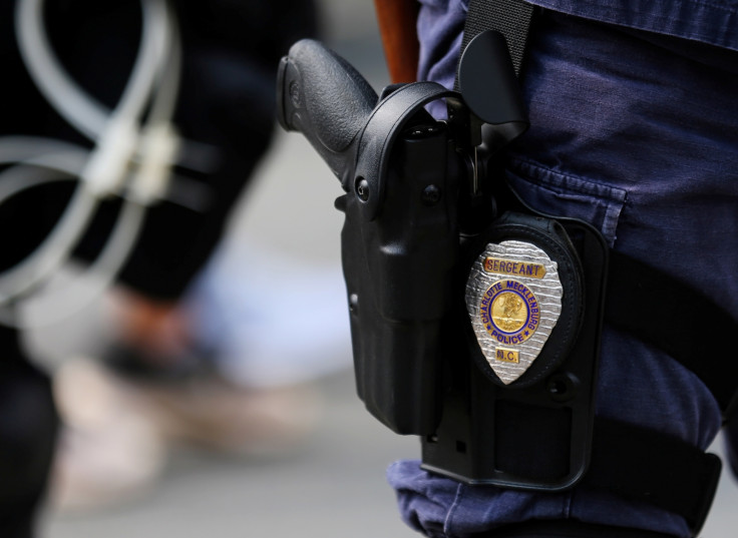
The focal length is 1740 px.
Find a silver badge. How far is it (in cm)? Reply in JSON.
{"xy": [513, 305], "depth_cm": 87.8}
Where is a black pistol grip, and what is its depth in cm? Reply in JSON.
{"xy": [323, 101], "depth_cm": 91.4}
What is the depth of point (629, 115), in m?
0.86
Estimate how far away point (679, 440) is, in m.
0.90
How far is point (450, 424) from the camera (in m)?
0.93
